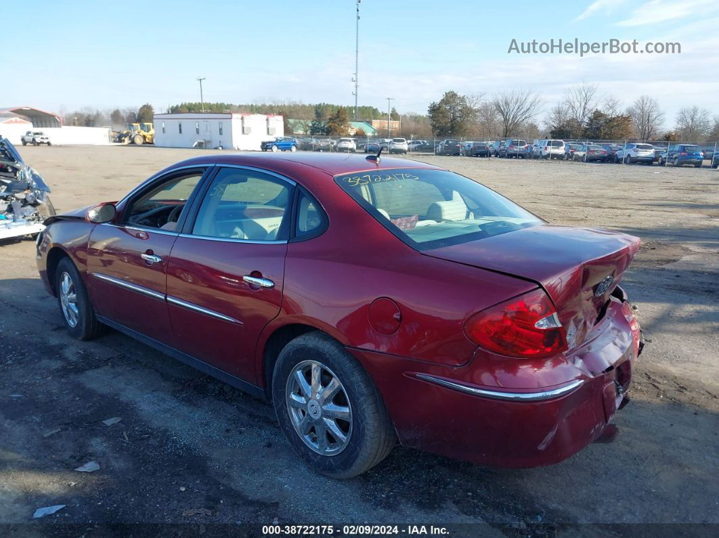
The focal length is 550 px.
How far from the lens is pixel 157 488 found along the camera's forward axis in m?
2.87

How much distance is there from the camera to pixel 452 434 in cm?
247

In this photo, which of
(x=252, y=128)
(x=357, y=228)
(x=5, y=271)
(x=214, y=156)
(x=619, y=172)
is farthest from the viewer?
(x=252, y=128)

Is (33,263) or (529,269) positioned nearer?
(529,269)

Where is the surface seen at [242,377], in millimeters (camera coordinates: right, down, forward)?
(-727, 670, 3385)

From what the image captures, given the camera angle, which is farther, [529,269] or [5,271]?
[5,271]

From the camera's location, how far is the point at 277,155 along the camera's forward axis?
3703 mm

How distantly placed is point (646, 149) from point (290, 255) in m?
42.8

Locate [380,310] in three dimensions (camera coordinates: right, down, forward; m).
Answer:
(0.10, 0.19, 2.57)

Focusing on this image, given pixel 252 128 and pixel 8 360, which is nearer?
pixel 8 360

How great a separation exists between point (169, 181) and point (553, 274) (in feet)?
9.92

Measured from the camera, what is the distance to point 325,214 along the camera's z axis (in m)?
2.98

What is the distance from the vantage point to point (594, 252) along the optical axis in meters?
2.65

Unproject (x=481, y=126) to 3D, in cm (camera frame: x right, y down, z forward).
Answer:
(1740, -2045, 7831)

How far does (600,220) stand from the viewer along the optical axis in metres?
11.6

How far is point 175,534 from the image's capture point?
99.6 inches

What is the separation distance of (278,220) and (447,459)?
1701 millimetres

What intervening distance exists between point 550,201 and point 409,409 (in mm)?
13854

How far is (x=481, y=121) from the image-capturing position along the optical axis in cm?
7800

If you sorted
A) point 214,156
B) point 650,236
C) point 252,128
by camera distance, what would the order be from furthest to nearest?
1. point 252,128
2. point 650,236
3. point 214,156

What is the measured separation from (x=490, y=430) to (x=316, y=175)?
5.62 feet

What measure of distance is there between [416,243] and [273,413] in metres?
1.68

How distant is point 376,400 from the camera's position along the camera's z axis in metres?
2.68
